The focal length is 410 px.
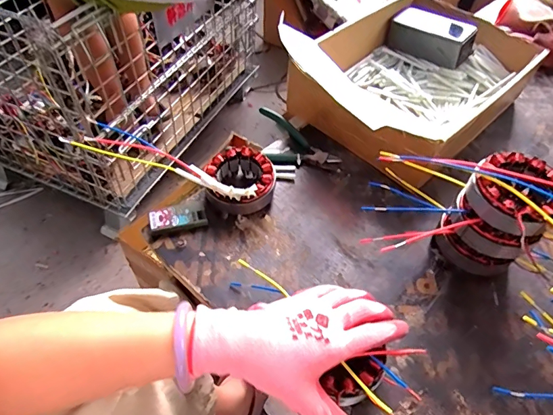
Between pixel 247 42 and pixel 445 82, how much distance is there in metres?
0.84

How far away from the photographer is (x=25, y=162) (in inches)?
43.85

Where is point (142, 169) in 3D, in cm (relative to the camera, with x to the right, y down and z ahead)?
(-34.5, -9.7, 104.4)

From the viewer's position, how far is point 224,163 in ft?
1.67

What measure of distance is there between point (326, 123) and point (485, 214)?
0.25m

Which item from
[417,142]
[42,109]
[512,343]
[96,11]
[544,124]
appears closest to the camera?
[512,343]

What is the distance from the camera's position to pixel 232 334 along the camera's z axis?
31.5cm

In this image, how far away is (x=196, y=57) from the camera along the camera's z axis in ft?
3.73

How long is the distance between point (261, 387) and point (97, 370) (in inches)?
5.10

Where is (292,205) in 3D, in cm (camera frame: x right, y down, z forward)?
(2.0, -0.2, 52.0)

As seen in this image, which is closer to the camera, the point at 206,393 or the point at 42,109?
the point at 206,393

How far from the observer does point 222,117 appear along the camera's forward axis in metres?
1.53

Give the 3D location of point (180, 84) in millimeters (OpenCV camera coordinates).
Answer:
(-268, -345, 1139)

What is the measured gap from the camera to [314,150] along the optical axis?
561 mm

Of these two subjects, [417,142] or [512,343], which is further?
[417,142]

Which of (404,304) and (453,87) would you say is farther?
(453,87)

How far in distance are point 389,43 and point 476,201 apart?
39.3 cm

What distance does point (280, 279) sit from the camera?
17.77 inches

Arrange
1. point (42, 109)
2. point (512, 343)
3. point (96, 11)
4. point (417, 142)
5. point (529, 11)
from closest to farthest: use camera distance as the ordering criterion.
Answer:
point (512, 343) → point (417, 142) → point (96, 11) → point (529, 11) → point (42, 109)

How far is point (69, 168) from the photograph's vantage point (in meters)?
1.08

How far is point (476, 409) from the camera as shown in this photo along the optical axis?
0.38m

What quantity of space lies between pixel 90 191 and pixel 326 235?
2.604 feet

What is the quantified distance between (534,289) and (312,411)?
30.5 centimetres
